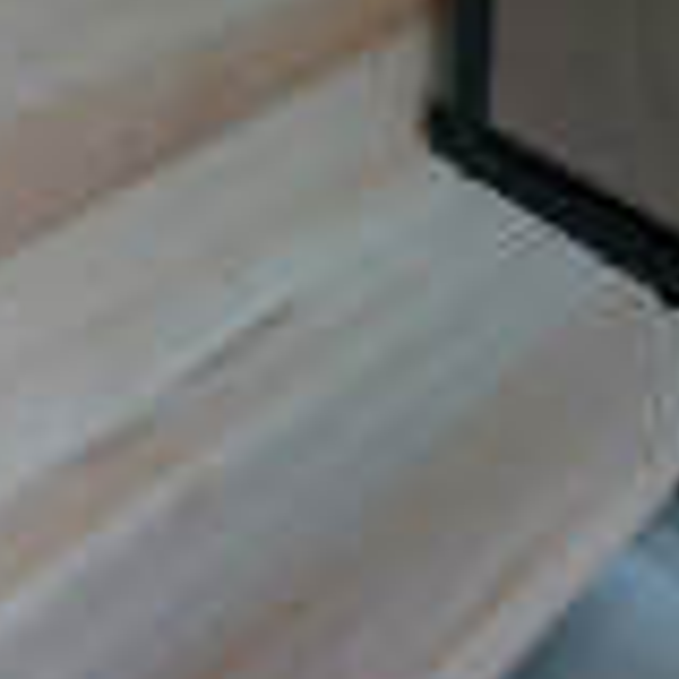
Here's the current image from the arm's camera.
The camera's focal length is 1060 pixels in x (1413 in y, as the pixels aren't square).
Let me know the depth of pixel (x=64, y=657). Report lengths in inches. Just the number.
18.4

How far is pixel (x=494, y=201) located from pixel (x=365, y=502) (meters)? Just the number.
0.148

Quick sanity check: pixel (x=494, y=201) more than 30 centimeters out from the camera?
Yes

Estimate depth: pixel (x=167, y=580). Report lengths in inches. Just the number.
19.7

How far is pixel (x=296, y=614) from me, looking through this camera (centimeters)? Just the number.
58.0

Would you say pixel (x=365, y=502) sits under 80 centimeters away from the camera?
Yes

